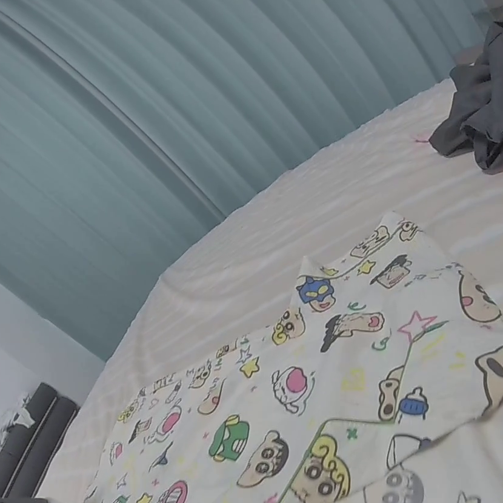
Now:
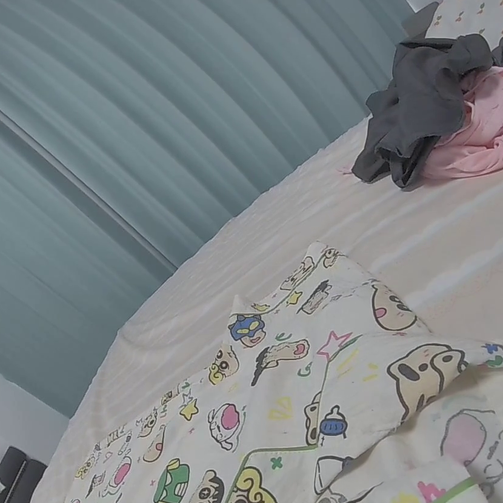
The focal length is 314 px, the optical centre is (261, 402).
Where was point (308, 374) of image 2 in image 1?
[384, 349]
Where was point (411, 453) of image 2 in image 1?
[487, 443]
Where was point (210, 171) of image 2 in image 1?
[267, 120]
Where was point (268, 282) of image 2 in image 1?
[334, 245]
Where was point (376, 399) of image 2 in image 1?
[461, 387]
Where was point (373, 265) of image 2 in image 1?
[452, 247]
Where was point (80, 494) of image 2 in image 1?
[122, 438]
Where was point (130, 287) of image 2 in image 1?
[174, 232]
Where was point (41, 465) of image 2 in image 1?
[72, 403]
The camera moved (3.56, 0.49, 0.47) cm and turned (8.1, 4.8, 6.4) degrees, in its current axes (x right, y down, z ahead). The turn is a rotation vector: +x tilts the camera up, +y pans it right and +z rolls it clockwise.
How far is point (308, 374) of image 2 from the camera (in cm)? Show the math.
Match in image 1: (384, 349)
Lens distortion: too large to triangulate
Depth by eye: about 23.0 cm
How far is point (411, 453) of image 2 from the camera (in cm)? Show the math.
Match in image 1: (487, 443)
Lens distortion: too large to triangulate
Depth by eye: about 14.0 cm
